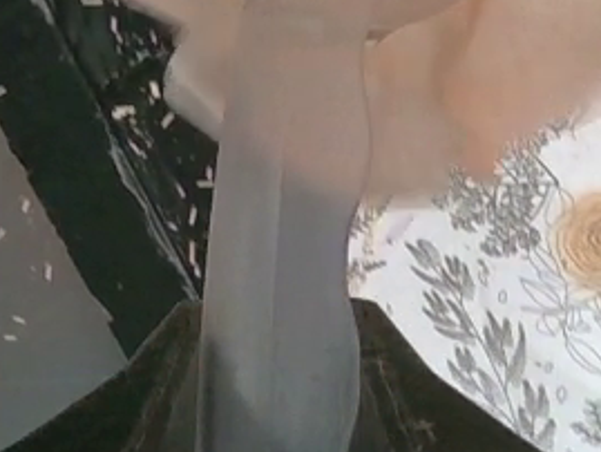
What's the depth of the surface at <249, 211> in this frame? I need it in metres. Leave out the unit.
0.126
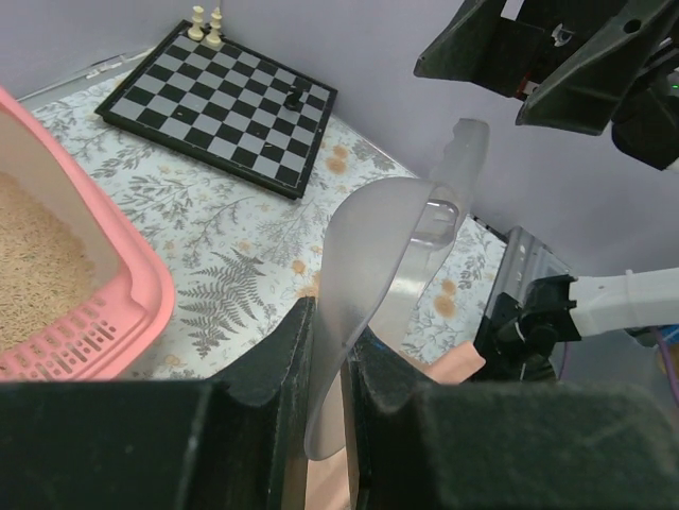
What's the depth of the surface at <422, 87> in this frame? I need it in metres. Leave out the unit.
0.744
